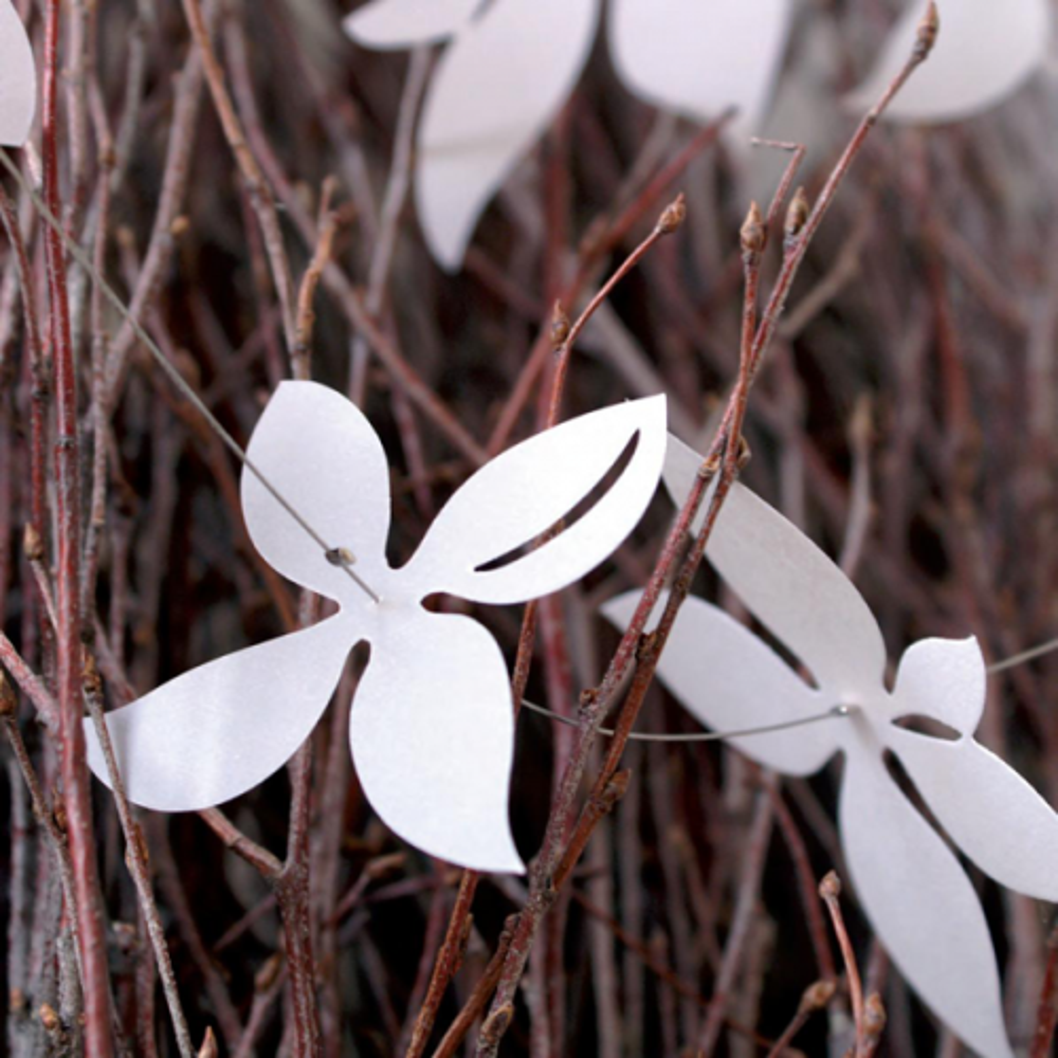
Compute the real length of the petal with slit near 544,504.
1.5 inches
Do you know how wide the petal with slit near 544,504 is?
0.7 inches
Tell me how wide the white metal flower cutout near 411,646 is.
2.5 inches
